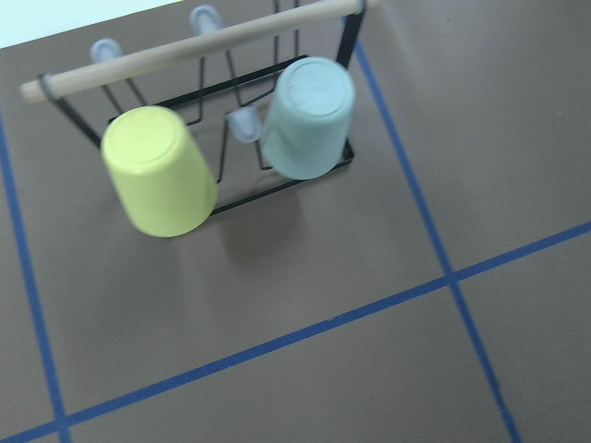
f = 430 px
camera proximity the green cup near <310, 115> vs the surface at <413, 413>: the green cup near <310, 115>
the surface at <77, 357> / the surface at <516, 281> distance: 46.2 cm
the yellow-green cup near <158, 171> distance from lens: 29.4 cm
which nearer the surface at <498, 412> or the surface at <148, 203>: the surface at <148, 203>
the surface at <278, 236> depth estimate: 45.9 cm
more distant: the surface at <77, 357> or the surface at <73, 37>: the surface at <73, 37>
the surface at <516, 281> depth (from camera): 46.8 cm
